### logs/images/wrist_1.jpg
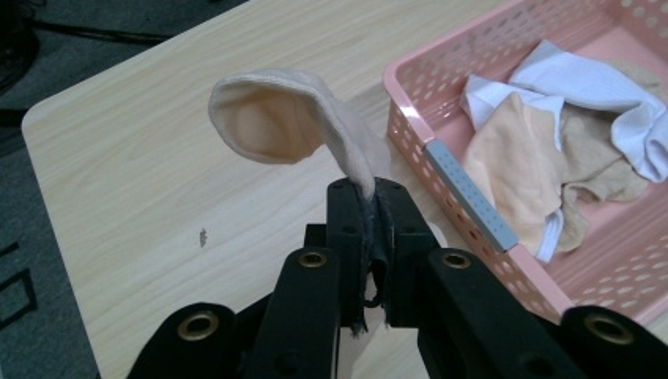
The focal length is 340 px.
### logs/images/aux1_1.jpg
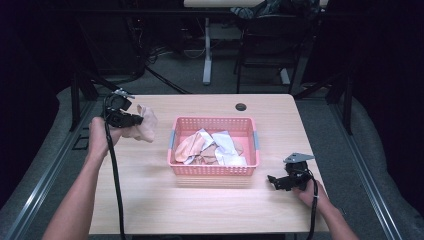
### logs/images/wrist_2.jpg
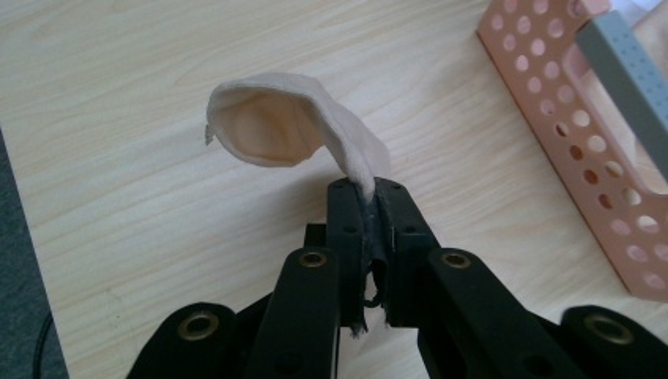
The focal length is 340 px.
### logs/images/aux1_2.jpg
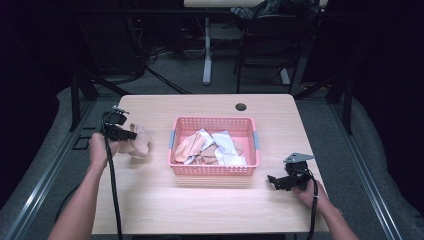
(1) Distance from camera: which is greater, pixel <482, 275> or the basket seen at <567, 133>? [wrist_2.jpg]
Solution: the basket seen at <567, 133>
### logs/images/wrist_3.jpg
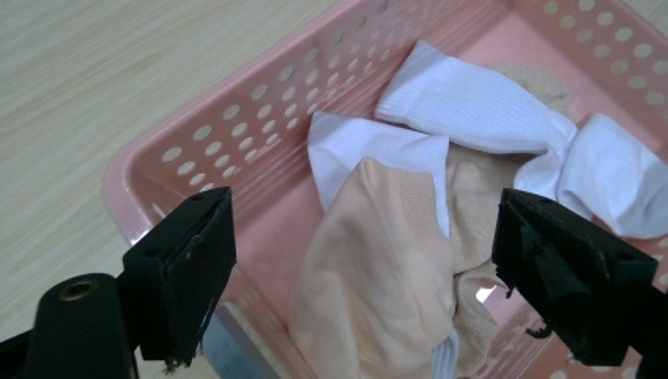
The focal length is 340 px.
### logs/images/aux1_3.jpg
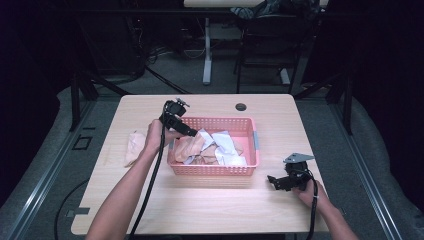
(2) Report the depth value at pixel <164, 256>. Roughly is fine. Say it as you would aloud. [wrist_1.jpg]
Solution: eleven inches
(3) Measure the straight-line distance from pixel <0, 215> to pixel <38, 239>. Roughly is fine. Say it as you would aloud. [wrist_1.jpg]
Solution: six inches
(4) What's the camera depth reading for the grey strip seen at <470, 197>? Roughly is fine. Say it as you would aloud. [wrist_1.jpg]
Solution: eight inches
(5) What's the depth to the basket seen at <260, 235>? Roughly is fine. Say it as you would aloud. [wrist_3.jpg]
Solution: eight inches
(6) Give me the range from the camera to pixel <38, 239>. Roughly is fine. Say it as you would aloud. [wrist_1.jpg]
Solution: thirty-nine inches
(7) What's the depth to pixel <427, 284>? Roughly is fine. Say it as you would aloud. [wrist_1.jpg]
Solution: three inches
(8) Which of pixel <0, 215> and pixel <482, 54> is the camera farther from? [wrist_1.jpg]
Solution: pixel <0, 215>
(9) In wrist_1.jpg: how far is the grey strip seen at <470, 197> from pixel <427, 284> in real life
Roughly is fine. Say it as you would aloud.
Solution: six inches
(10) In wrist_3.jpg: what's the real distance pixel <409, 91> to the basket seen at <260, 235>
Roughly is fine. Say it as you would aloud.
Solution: five inches
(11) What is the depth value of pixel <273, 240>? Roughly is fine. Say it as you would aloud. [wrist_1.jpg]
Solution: eleven inches
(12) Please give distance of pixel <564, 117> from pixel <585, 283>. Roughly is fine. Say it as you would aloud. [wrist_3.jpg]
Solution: eight inches
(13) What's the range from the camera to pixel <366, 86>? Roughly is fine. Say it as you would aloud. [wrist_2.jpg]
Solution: nine inches
